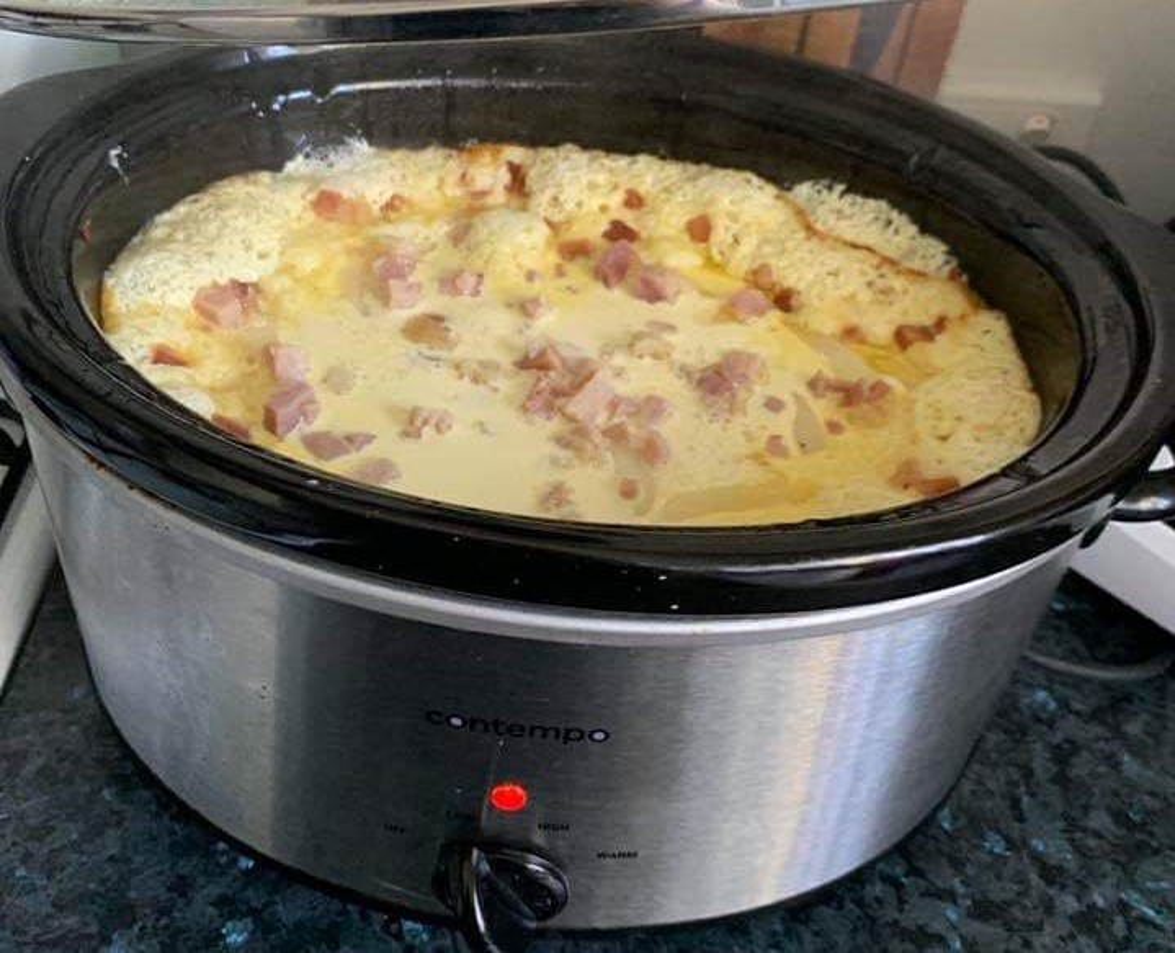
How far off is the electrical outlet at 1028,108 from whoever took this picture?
approximately 97 cm
